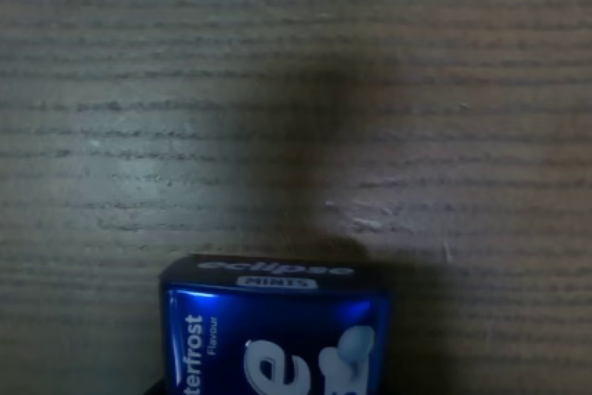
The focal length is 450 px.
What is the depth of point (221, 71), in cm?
8.8
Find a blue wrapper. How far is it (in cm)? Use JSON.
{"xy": [273, 322], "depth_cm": 6.6}
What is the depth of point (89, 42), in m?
0.087
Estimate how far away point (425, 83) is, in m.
0.088
